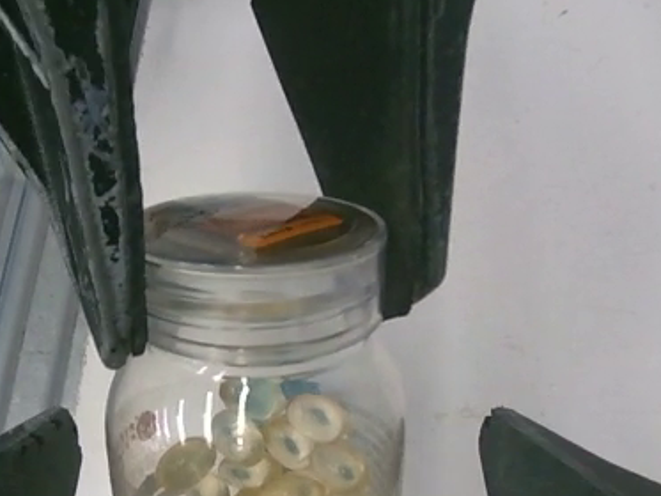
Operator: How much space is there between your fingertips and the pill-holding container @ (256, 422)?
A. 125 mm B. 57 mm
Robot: B.
